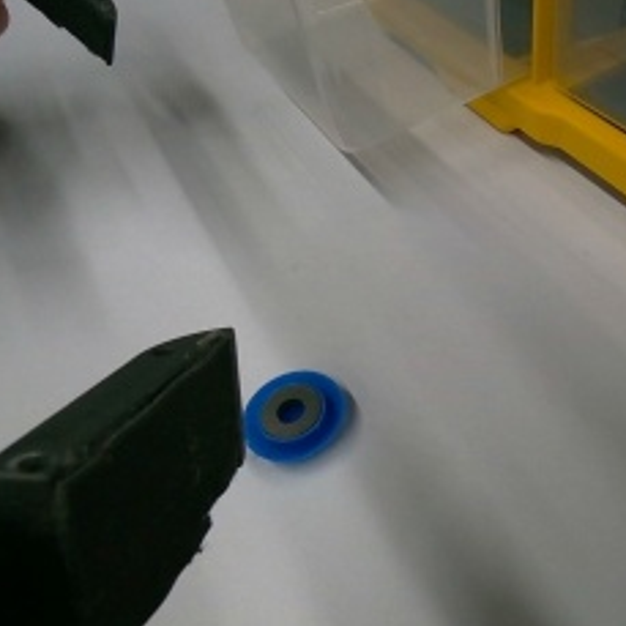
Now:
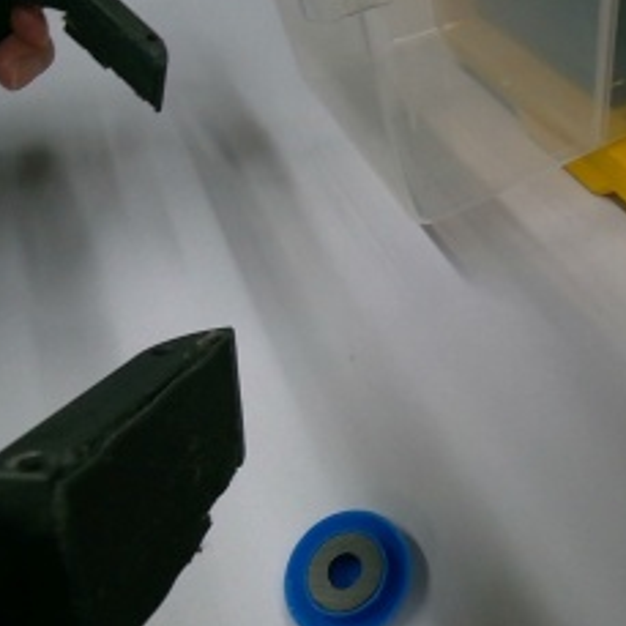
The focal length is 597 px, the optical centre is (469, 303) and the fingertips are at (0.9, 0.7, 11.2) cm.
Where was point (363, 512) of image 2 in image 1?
[309, 372]
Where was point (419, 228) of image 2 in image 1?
[344, 158]
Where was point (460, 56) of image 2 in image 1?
[385, 24]
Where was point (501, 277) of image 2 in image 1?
[423, 201]
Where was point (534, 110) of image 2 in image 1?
[445, 63]
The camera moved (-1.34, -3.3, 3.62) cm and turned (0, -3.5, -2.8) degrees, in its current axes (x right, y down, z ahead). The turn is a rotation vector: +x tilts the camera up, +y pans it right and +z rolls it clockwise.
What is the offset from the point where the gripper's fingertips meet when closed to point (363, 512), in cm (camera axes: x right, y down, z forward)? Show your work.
Same point in image 1: (309, 372)
Lens distortion: small
Corrected for the turn = (309, 372) rotated by (0, 3.5, 2.8) degrees = (344, 364)
Disparity in y = 364 − 512 = -148 px
Pixels from centre = 364 − 303 = 61 px
Depth = (focal length × move down − pixels from centre × move ahead) / disparity = (597 × (-3.3) − 61 × 3.62) / (-148) = (-1970.1 − 220.82) / (-148) = -2190.92 / (-148) = 14.8 cm
Right of the camera = (x − centre x) × depth / focal length = (363 − 469) × 14.8 / 597 = -2.6 cm
Down from the camera = (y − centre y) × depth / focal length = (512 − 303) × 14.8 / 597 = 5.2 cm
From the fingertips = (right, down, depth) − fingertips = (-2.6, 5.2, 14.8) − (0.9, 0.7, 11.2) = (-3.5, 4.5, 3.6) cm
Would the fingertips close on that exact spot? no
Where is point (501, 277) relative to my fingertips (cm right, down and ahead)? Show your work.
Same point in image 1: (423, 201)
Lens distortion: small
Corrected for the turn = (423, 201) rotated by (0, 3.5, 2.8) degrees = (465, 200)
Disparity in y = 200 − 277 = -77 px
Pixels from centre = 200 − 303 = -103 px
Depth = (focal length × move down − pixels from centre × move ahead) / disparity = (597 × (-3.3) − (-103) × 3.62) / (-77) = (-1970.1 − (-372.86)) / (-77) = -1597.24 / (-77) = 20.7 cm
Right of the camera = (x − centre x) × depth / focal length = (501 − 469) × 20.7 / 597 = 1.1 cm
Down from the camera = (y − centre y) × depth / focal length = (277 − 303) × 20.7 / 597 = -0.9 cm
From the fingertips = (right, down, depth) − fingertips = (1.1, -0.9, 20.7) − (0.9, 0.7, 11.2) = (0.2, -1.6, 9.5) cm
Would the fingertips close on that exact spot? no
